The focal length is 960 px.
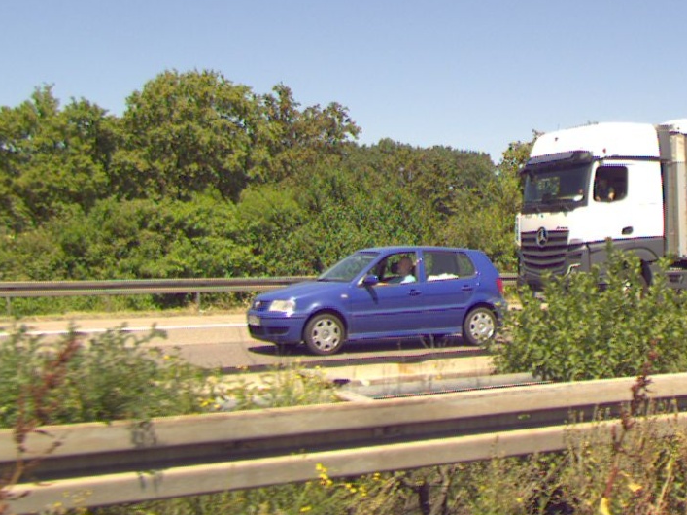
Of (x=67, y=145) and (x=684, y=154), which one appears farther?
(x=67, y=145)

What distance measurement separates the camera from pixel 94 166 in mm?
56388

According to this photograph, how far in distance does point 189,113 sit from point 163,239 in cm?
3518

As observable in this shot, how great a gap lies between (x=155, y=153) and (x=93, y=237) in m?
33.5

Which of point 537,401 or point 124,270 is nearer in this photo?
point 537,401

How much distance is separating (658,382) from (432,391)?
1.10m

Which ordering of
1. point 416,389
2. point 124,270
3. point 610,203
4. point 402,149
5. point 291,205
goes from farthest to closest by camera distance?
point 402,149 → point 291,205 → point 124,270 → point 610,203 → point 416,389

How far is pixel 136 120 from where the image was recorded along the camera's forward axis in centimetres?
5794

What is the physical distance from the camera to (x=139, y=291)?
24.7 metres

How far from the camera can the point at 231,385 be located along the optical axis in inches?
186

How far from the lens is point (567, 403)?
14.4 ft

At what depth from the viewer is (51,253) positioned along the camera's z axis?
2466cm

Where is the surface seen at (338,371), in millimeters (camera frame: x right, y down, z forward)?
(-13, 519, 4637)

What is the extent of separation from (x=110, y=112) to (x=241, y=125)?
782 cm

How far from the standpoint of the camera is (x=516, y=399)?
4.20 meters

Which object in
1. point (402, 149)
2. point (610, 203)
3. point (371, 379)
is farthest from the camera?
point (402, 149)

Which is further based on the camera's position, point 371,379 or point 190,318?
point 190,318

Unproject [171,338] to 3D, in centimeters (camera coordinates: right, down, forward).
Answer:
(-243, 112, 1437)

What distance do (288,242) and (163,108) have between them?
35.2 m

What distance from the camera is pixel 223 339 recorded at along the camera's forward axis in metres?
14.0

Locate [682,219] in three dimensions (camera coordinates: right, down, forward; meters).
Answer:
(7.25, -0.77, 19.74)

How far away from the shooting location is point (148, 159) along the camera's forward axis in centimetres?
5792

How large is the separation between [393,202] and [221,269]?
19.1 feet
